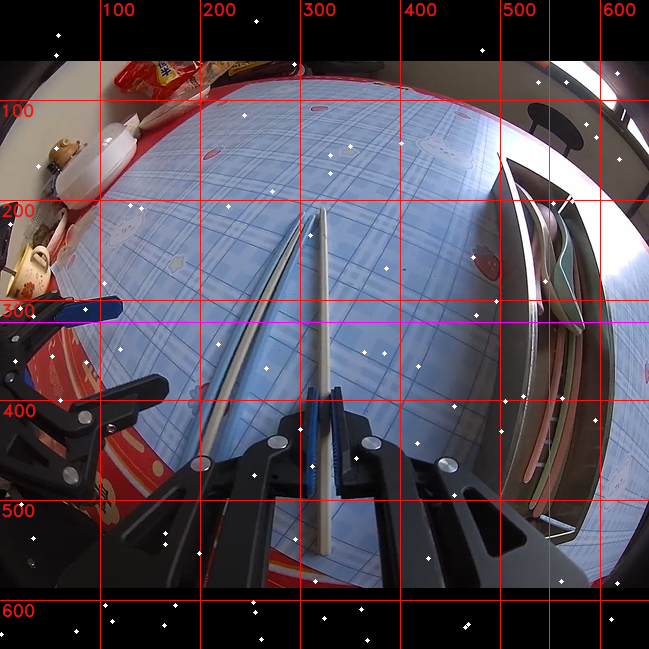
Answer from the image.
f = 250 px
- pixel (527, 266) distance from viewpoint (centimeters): 10
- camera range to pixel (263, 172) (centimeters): 20
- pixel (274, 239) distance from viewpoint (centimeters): 17
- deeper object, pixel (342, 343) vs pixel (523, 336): pixel (342, 343)
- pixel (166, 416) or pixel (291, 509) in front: pixel (291, 509)
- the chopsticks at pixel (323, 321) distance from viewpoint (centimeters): 14
